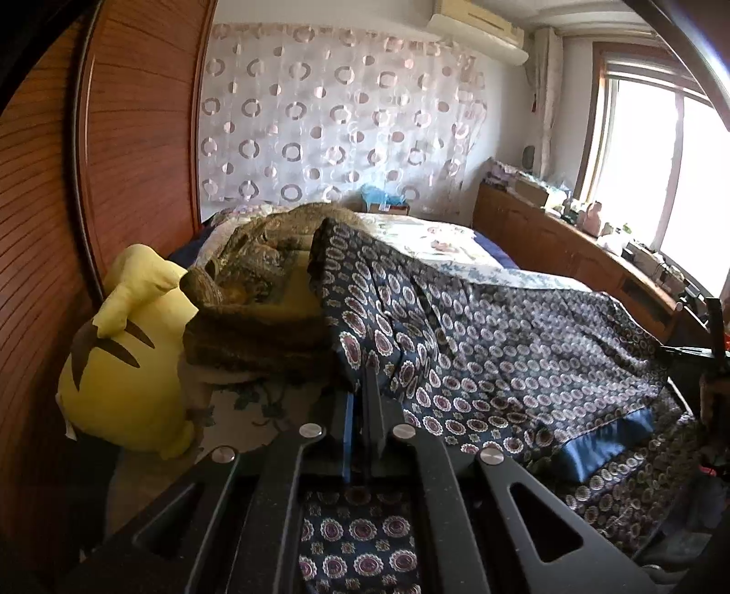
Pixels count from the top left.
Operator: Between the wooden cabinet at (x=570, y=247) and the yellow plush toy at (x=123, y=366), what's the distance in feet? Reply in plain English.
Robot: Looks like 6.3 ft.
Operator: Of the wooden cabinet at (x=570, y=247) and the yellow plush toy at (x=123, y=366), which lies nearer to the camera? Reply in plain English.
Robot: The yellow plush toy, by the look of it.
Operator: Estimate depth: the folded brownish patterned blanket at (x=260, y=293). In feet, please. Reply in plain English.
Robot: About 0.7 ft from the camera.
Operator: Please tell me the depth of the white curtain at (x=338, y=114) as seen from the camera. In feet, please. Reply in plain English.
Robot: The camera is 5.3 ft from the white curtain at (x=338, y=114).
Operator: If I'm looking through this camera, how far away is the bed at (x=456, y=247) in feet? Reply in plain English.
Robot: Maybe 4.0 ft.
